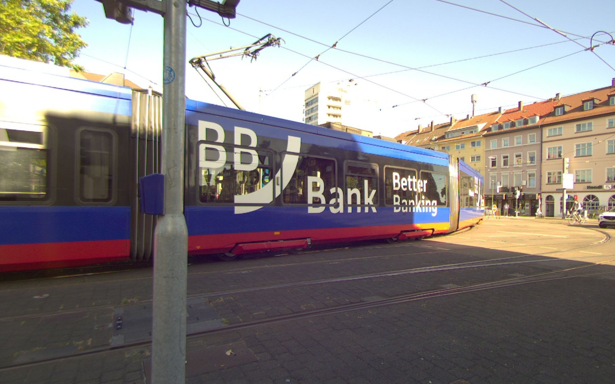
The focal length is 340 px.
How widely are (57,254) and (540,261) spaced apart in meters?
9.88

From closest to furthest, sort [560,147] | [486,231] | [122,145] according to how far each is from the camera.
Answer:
[122,145], [486,231], [560,147]

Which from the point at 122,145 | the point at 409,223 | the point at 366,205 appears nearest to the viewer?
the point at 122,145

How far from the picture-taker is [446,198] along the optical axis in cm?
1316

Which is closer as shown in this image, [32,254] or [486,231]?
[32,254]

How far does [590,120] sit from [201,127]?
6038 cm

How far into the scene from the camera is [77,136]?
569 cm

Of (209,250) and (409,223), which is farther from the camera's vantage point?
(409,223)

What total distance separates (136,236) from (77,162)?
58.9 inches

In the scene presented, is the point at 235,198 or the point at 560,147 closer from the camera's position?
the point at 235,198

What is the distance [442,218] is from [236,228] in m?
8.78

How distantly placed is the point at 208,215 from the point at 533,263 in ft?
23.7

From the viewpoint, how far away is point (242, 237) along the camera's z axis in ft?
24.4

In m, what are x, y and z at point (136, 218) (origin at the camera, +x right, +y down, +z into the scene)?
(-3.07, 0.45, 6.13)

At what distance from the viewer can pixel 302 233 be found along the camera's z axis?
27.8 ft

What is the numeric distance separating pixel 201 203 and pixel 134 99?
2193 millimetres

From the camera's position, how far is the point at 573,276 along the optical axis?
6146 mm

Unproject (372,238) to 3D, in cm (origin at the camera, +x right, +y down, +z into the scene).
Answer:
(231, 161, 1188)

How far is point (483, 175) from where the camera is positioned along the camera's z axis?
62430 mm

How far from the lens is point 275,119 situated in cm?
803

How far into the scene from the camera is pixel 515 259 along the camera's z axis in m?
7.97

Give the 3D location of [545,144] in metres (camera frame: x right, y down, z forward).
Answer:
(38.49, -7.34, 53.34)

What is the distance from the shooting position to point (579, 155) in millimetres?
48957
